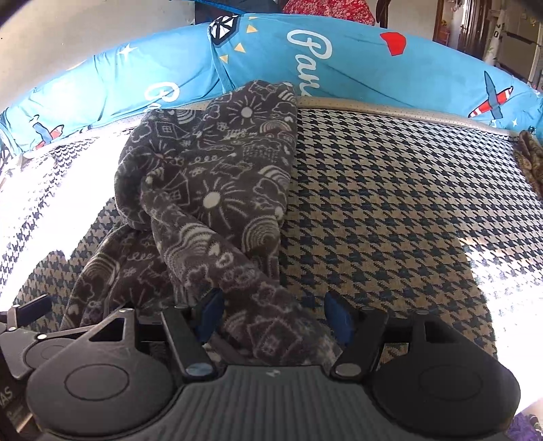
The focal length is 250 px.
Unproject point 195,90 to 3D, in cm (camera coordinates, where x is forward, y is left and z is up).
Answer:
(40.4, 14.6, 27.4)

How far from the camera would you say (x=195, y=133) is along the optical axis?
285 millimetres

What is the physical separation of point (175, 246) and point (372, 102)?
44.5cm

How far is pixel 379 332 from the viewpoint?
7.3 cm

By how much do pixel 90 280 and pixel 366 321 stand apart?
10.03 inches

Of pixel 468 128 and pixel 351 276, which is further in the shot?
pixel 468 128

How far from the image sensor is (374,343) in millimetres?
67

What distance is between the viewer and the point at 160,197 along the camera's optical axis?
0.208m

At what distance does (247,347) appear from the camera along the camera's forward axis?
0.139 m

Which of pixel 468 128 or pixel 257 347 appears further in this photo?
pixel 468 128

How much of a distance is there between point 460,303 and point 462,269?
41mm

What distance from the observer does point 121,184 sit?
0.218 metres

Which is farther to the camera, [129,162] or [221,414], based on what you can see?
[129,162]

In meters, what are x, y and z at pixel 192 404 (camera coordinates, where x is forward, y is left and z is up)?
(0.043, 0.017, -0.036)

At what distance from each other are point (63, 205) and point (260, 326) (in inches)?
14.43

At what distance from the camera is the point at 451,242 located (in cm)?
23.2

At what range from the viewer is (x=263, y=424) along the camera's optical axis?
1.56 inches

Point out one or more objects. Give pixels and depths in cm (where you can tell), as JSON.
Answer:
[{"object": "brown patterned cloth", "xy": [529, 156]}, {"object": "dark grey fleece garment", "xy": [210, 189], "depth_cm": 21.3}, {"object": "blue printed bolster", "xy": [356, 68], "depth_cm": 37.9}, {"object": "houndstooth bed cover", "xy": [390, 203], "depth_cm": 26.8}]
